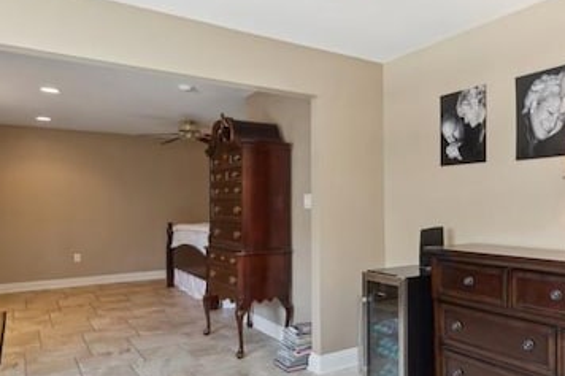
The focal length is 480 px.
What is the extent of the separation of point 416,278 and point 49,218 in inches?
248

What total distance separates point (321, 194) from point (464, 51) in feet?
4.71

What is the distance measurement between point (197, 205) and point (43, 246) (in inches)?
88.3

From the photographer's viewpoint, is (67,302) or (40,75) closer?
(40,75)

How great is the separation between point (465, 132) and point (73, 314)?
4768 millimetres

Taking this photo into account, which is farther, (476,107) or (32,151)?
(32,151)

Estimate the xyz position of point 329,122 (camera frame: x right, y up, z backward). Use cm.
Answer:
(37, 49, -363)

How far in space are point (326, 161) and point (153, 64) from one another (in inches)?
53.6

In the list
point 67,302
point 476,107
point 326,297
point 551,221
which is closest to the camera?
point 551,221

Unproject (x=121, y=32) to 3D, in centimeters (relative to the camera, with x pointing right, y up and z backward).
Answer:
(-89, 89, -291)

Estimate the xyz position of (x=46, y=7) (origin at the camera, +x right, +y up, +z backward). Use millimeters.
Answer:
(-1207, 949, -2739)

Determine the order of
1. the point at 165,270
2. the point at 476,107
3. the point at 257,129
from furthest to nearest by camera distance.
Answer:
the point at 165,270
the point at 257,129
the point at 476,107

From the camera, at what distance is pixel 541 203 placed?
2.56 meters

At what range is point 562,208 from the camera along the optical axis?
8.02ft

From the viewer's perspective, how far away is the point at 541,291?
207 cm

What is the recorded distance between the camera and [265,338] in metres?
4.56

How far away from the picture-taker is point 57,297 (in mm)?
6804

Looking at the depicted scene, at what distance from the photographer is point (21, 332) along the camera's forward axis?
5.11m

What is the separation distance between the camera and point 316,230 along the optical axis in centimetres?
362

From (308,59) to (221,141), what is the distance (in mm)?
1321

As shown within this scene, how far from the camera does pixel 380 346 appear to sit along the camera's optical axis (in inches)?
116

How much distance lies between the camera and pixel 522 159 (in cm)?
268
